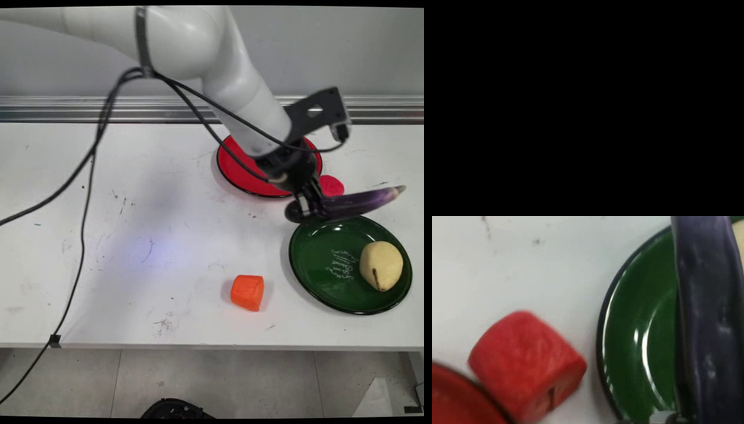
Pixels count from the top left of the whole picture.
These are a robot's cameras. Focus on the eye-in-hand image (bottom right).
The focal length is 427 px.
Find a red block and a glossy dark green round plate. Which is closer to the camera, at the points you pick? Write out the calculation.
Red block: pixel (527, 366), depth: about 27.8 cm
Glossy dark green round plate: pixel (633, 345), depth: about 32.4 cm
Comparison: 27.8 < 32.4
Closer to the camera: red block
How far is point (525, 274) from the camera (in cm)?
36.1
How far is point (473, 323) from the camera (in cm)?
34.8
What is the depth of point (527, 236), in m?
0.37
